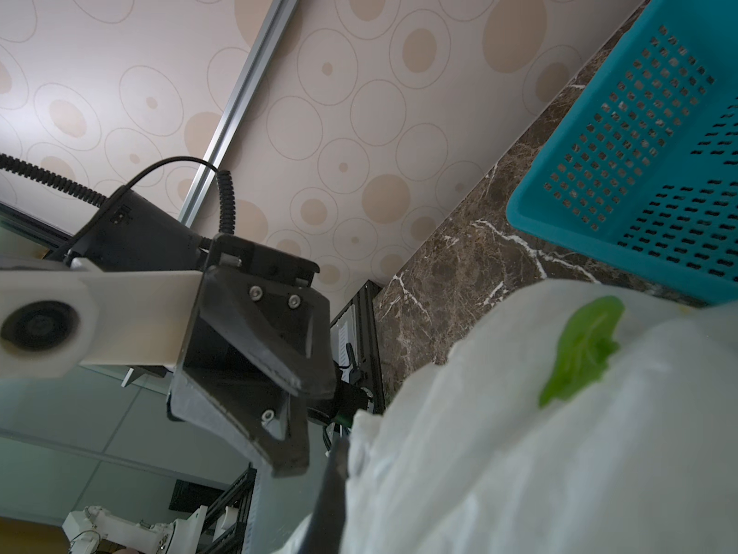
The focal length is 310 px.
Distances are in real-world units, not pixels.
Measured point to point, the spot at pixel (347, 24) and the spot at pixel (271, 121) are 19 centimeters apart.
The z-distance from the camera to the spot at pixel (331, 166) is 62 centimeters.
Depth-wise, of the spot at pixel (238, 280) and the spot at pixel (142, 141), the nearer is the spot at pixel (238, 280).
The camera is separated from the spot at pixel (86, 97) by 52 centimeters.
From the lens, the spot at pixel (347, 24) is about 49 centimeters away.
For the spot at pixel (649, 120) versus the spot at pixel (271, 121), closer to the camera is the spot at pixel (649, 120).
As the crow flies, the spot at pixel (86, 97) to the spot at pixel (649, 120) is 81 centimeters.
